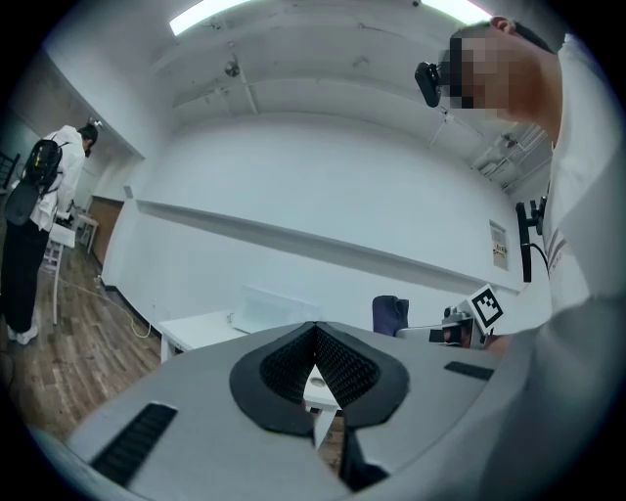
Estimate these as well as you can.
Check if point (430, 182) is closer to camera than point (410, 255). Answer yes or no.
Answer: No.
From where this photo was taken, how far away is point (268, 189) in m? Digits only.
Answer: 1.2
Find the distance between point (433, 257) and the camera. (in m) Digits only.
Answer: 1.1
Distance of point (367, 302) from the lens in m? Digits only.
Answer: 1.1
